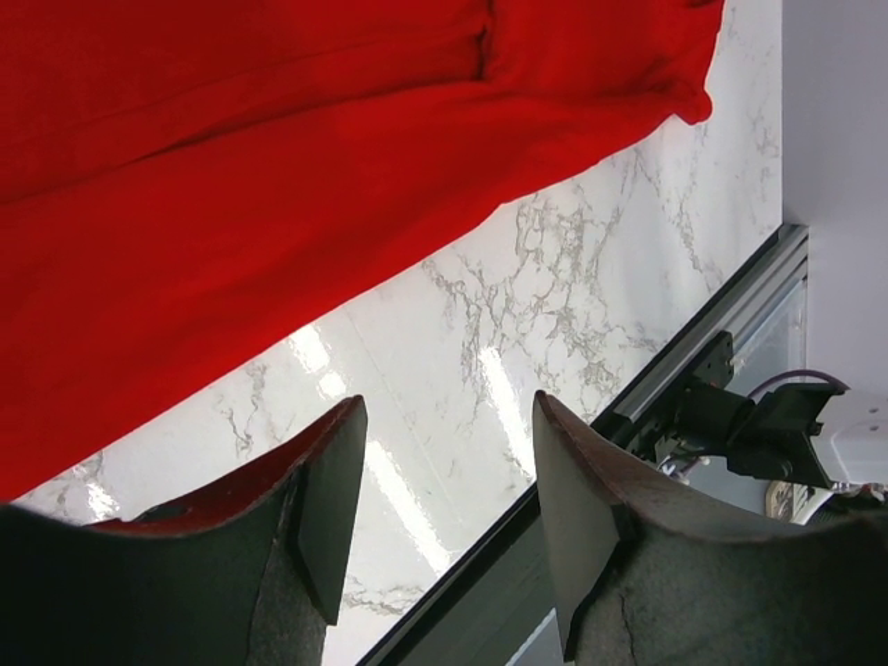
Is the red cloth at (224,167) positioned less than 0.065 m from the arm's fingertips? (yes/no) no
